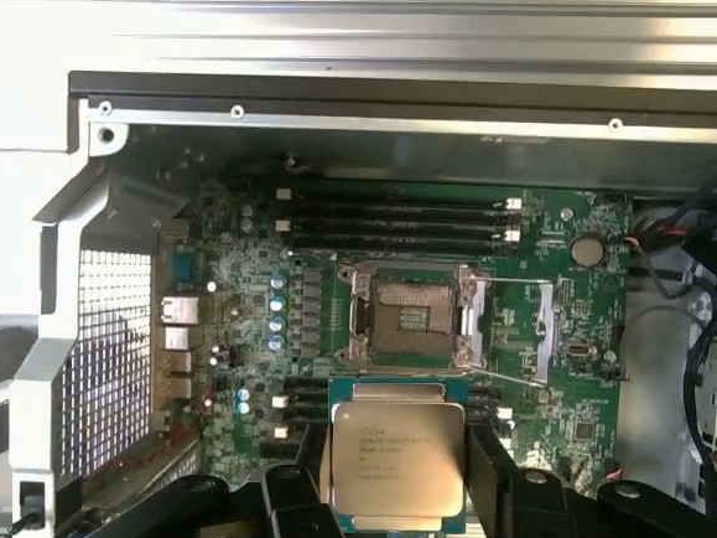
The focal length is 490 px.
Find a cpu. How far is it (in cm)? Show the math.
Location: (395, 455)
Endpoints: (392, 530), (395, 379)
Span in pixels = √((395 - 392)² + (530 - 379)²) = 151 px
True span ≈ 4.3 cm
Distance from the camera = focal length · true span / span in pixels = 490 · 4.3 / 151 = 14.0 cm
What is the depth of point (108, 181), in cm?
19.9
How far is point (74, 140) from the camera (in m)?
0.185
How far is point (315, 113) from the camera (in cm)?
18.1
